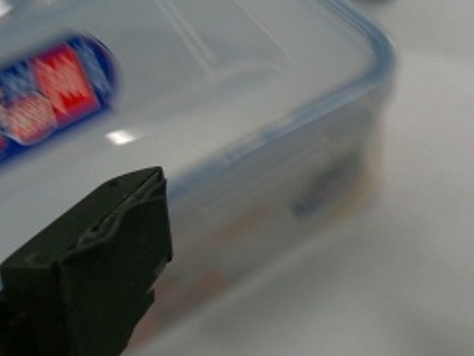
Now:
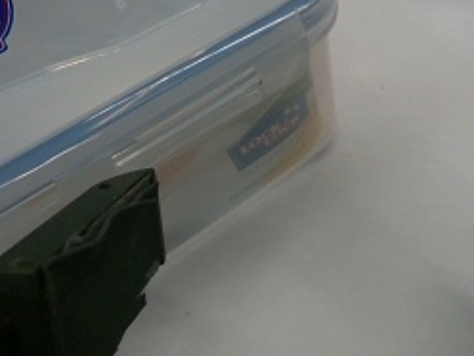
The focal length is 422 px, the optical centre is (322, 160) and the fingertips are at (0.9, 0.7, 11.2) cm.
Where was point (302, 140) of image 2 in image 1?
[356, 195]
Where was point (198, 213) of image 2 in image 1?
[257, 258]
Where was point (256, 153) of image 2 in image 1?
[314, 206]
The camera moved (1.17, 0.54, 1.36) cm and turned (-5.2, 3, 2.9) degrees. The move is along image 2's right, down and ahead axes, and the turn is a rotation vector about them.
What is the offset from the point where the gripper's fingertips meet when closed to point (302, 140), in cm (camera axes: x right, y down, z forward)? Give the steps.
In image 1: (356, 195)
Lens distortion: small
With the camera's turn undone = (356, 195) rotated by (5.2, -3, -2.9) degrees = (335, 155)
Parallax in x = 335 - 302 = 33 px
Pixels from centre = 335 - 322 = 13 px
Depth = (focal length * move right - pixels from centre * move ahead) / parallax = (422 * 1.17 - 13 * 1.36) / 33 = (493.74 - 17.68) / 33 = 476.06 / 33 = 14.4 cm
Right of the camera = (x - centre x) * depth / focal length = (302 - 322) * 14.4 / 422 = -0.7 cm
Down from the camera = (y - centre y) * depth / focal length = (140 - 160) * 14.4 / 422 = -0.7 cm
Offset = (right, down, depth) - fingertips = (-0.7, -0.7, 14.4) - (0.9, 0.7, 11.2) = (-1.6, -1.4, 3.2) cm
Between the fingers? no
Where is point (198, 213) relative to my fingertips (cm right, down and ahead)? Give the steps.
In image 1: (257, 258)
Lens distortion: small
With the camera's turn undone = (257, 258) rotated by (5.2, -3, -2.9) degrees = (240, 223)
Parallax in x = 240 - 198 = 42 px
Pixels from centre = 240 - 322 = -82 px
Depth = (focal length * move right - pixels from centre * move ahead) / parallax = (422 * 1.17 - (-82) * 1.36) / 42 = (493.74 - (-111.52)) / 42 = 605.26 / 42 = 14.4 cm
Right of the camera = (x - centre x) * depth / focal length = (198 - 322) * 14.4 / 422 = -4.2 cm
Down from the camera = (y - centre y) * depth / focal length = (213 - 160) * 14.4 / 422 = 1.8 cm
Offset = (right, down, depth) - fingertips = (-4.2, 1.8, 14.4) - (0.9, 0.7, 11.2) = (-5.1, 1.1, 3.2) cm
Between the fingers? no
